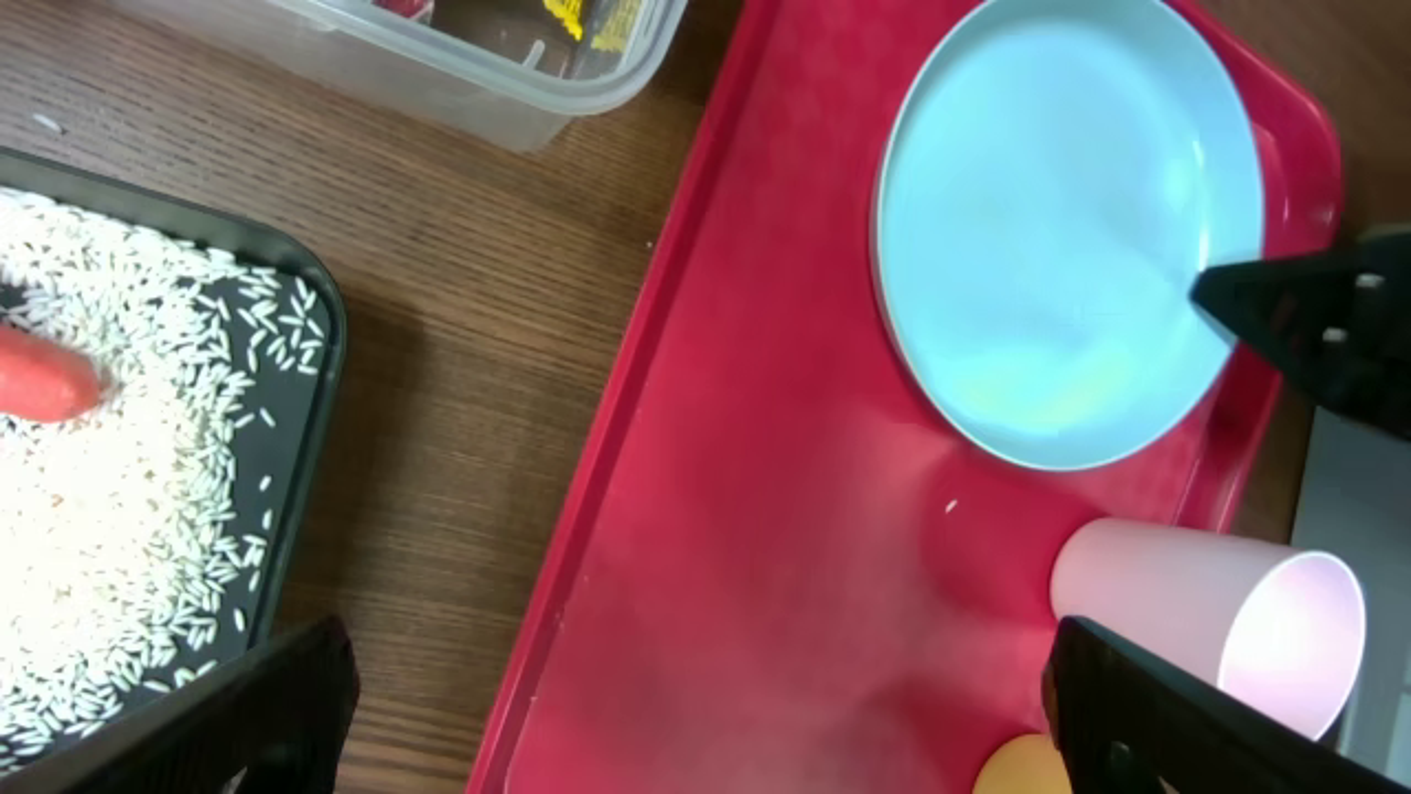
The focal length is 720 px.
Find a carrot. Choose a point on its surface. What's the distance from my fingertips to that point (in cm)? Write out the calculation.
Where the fingertips would meet: pixel (699, 650), depth: about 9.5 cm
Carrot: pixel (51, 389), depth: about 17.7 cm
Forward = object depth - fingertip depth = 17.7 - 9.5 = 8.2 cm
Right of the fingertips: about -16.3 cm
Down from the fingertips: about -3.6 cm
Distance = sqrt(forward^2 + right^2 + down^2) = sqrt(8.2^2 + (-16.3)^2 + (-3.6)^2) = 18.6 cm
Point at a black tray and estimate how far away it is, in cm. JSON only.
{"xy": [276, 453], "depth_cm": 21.0}
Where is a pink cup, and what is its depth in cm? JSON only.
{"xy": [1242, 607], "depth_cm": 23.3}
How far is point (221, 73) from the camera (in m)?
0.198
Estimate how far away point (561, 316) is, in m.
0.237
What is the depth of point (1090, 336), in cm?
30.6
